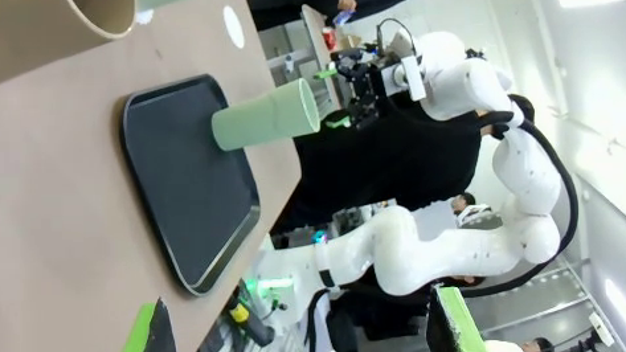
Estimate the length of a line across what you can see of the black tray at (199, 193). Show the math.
Real size ≈ 26.2 cm
Opposite edges: (160, 87), (225, 267)
Size in the image = √((225 - 160)² + (267 - 87)²) = 191 px
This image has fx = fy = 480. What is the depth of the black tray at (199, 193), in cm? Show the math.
Distance = focal length · real size / size in the image = 480 · 26.2 / 191 = 65.8 cm
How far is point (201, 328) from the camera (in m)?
0.564
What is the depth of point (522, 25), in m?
4.115
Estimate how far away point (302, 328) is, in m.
1.317
